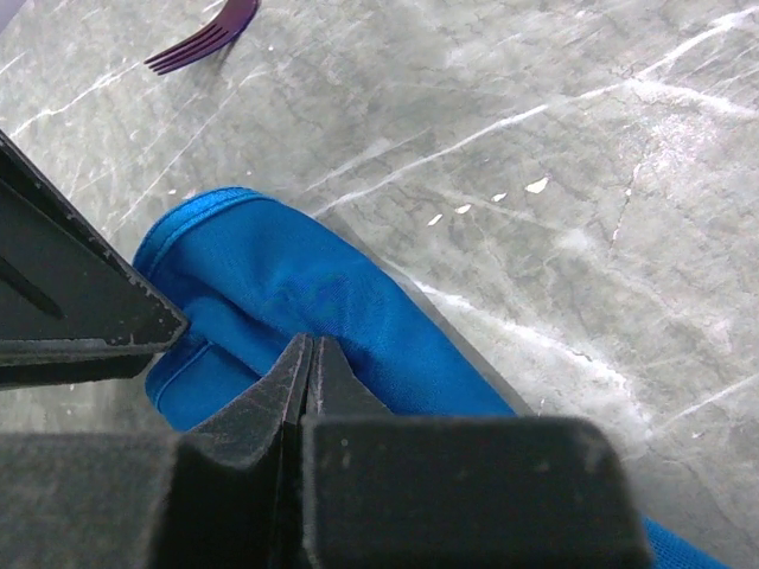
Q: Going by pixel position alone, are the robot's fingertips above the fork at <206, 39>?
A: No.
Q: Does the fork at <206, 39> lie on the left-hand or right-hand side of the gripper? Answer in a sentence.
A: To reach the fork at <206, 39>, the hand has to go left.
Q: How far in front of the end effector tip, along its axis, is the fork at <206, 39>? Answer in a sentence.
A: Counting only the direction the gripper points, the fork at <206, 39> is ahead of the jaw tips by 15.9 cm.
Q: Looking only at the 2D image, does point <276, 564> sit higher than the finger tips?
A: No.
